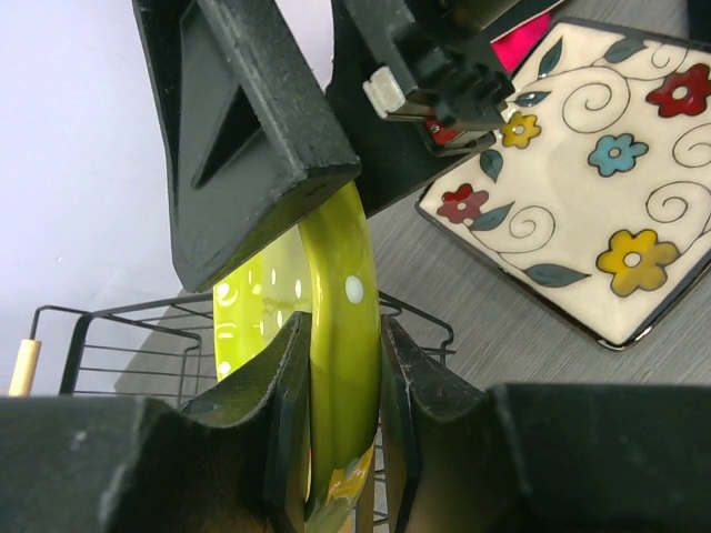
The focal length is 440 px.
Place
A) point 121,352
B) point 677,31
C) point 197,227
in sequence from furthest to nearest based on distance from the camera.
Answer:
point 121,352 → point 677,31 → point 197,227

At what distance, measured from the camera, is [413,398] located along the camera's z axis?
2.99 inches

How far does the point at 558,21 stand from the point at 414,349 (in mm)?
393

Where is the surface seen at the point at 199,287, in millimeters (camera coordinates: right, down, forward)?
(-47, 5, 129)

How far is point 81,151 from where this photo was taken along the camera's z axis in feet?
1.620

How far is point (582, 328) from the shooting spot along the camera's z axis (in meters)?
0.296

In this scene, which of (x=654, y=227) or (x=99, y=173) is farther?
(x=99, y=173)

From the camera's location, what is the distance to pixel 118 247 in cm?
58.1

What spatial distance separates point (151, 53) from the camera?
0.105 m

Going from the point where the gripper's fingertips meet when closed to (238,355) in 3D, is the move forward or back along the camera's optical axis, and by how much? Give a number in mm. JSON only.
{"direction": "forward", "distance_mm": 70}

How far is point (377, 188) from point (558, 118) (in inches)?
10.47

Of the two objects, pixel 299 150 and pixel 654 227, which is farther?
pixel 654 227

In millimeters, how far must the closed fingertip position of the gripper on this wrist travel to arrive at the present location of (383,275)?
316

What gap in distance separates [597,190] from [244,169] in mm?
305

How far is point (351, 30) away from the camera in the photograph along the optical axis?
0.157 meters

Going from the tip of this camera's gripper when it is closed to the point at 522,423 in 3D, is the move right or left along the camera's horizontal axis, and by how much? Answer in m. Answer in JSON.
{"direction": "right", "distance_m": 0.016}

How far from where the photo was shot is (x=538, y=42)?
38.0 cm

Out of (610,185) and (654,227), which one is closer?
(654,227)

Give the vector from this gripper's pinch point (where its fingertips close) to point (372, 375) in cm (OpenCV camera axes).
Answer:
(0.8, 1.0, -3.5)

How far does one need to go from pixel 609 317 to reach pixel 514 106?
0.653 ft

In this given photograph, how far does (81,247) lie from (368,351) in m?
0.568

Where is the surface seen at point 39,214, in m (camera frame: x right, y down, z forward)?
(-0.372, -0.063, 0.506)

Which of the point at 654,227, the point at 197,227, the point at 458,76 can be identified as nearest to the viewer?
the point at 458,76

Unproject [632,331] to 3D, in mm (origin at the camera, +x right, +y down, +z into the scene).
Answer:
(179, 41, 281)

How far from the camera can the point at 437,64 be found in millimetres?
88

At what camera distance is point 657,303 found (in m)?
0.279

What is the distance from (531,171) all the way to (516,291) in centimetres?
10.2
